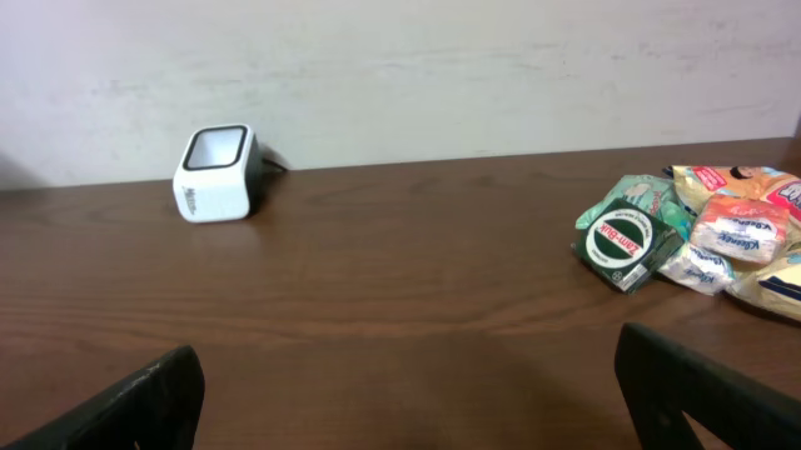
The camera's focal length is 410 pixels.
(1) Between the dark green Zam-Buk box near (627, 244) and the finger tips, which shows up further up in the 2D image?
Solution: the dark green Zam-Buk box near (627, 244)
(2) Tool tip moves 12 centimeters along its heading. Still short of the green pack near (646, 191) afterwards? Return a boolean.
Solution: true
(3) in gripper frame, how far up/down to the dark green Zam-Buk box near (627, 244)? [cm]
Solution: down 8.4 centimeters
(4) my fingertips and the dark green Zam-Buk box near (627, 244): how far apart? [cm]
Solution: 30.9 centimeters
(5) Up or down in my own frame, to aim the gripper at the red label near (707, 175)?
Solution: down
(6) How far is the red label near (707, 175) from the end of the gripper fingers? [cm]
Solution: 40.9 centimeters
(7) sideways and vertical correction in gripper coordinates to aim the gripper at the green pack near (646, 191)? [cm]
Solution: right 24.4 centimeters and down 6.5 centimeters
